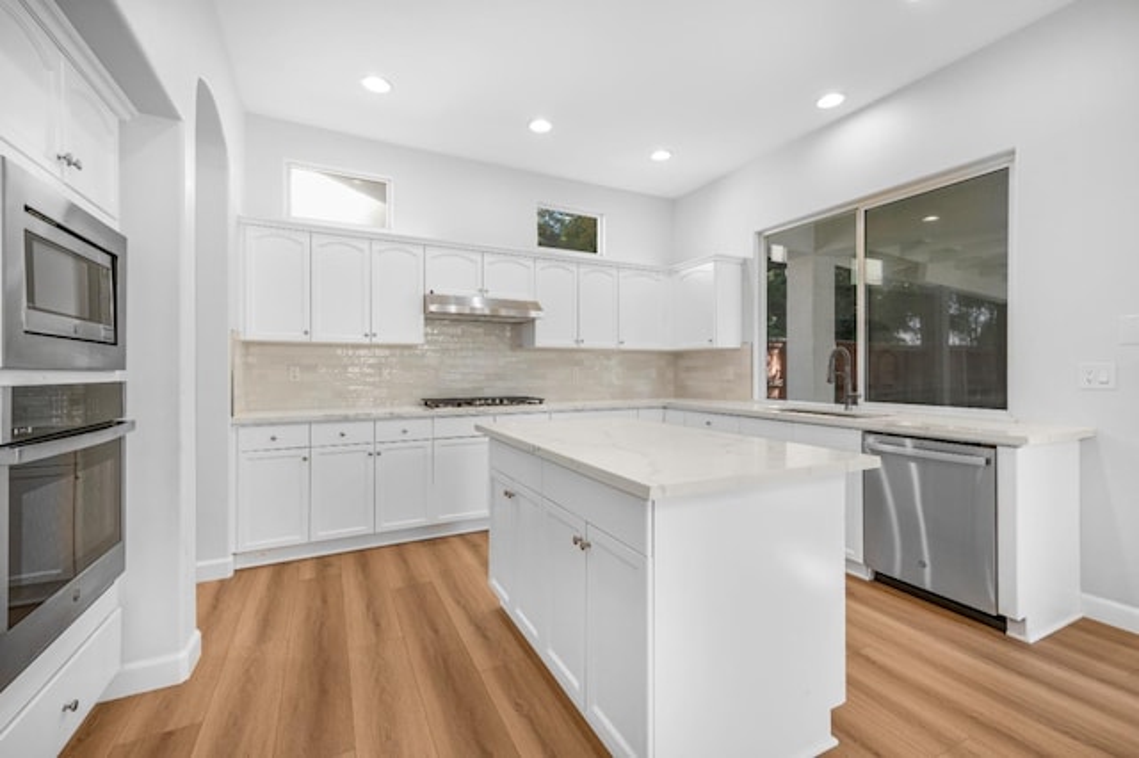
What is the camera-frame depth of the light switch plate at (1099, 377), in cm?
248.8
